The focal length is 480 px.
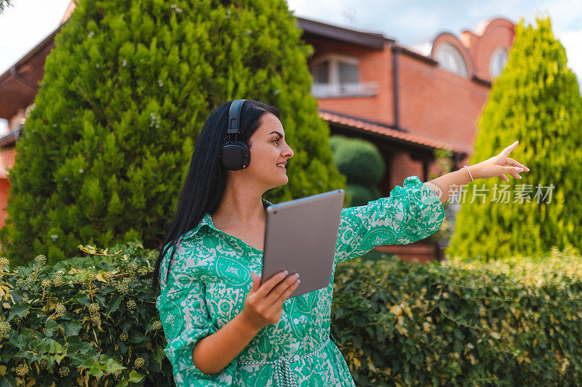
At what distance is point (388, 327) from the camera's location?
283cm

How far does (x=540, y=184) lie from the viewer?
5.85 m

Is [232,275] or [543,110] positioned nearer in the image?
[232,275]

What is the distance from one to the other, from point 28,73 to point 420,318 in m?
7.53

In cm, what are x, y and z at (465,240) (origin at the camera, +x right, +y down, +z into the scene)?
(231, 63, 631)

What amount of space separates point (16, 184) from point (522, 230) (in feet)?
17.8

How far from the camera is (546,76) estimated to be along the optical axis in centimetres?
626

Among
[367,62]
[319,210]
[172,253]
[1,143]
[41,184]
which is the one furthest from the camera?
[367,62]

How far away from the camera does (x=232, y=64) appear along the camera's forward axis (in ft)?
10.9

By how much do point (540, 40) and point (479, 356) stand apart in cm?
498

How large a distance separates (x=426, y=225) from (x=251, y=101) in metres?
0.84

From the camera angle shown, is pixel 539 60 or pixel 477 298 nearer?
pixel 477 298

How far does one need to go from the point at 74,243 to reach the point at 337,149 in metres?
7.97

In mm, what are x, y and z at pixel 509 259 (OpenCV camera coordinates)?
(2439, 739, 5320)

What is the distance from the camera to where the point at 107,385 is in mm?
1868

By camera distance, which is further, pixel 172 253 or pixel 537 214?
pixel 537 214

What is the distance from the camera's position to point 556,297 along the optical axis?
404 centimetres

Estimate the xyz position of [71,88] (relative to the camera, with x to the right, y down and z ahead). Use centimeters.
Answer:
(-138, -66, 299)

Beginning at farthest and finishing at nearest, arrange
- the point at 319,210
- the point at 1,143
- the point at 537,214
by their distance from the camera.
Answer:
the point at 1,143
the point at 537,214
the point at 319,210

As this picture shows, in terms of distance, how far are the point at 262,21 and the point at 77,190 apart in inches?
69.6

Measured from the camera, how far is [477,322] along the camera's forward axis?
10.7ft

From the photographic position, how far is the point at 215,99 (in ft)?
10.7

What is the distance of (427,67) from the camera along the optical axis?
47.8ft
